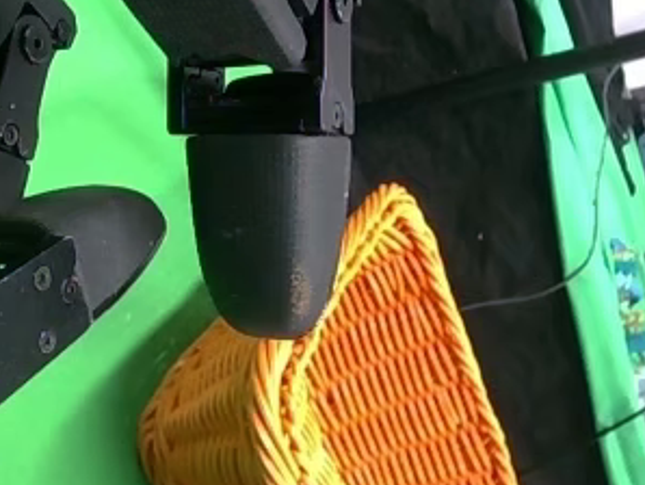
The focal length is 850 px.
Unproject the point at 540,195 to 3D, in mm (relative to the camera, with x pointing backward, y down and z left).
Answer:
(-880, -49, -218)

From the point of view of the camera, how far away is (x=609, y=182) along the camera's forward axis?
1041mm

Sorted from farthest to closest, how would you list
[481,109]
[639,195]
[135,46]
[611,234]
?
[639,195] → [611,234] → [481,109] → [135,46]

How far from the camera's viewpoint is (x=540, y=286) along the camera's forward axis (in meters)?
0.92

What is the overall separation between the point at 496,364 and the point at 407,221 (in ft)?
1.91

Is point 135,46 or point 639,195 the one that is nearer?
point 135,46

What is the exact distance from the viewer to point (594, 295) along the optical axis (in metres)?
0.92

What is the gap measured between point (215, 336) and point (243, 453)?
0.08 metres

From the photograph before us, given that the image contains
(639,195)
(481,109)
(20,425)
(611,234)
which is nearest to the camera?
(20,425)

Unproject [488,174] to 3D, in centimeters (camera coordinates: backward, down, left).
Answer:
(-88.8, -7.2, -16.8)

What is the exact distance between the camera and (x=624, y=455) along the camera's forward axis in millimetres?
961

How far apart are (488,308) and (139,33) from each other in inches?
25.76

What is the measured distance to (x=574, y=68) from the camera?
2.579ft

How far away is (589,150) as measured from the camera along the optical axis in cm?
96.7

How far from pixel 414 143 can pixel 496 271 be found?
0.16 m

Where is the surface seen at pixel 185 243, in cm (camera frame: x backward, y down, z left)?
(-37.8, 0.0, 6.2)

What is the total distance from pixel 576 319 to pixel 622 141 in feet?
1.44

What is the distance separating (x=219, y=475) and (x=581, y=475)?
77.1 centimetres

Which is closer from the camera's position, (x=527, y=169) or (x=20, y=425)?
(x=20, y=425)

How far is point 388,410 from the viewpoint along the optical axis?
458 mm

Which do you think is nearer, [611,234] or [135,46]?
[135,46]

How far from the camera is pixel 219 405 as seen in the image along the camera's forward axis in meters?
0.30

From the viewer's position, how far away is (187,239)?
0.38 meters
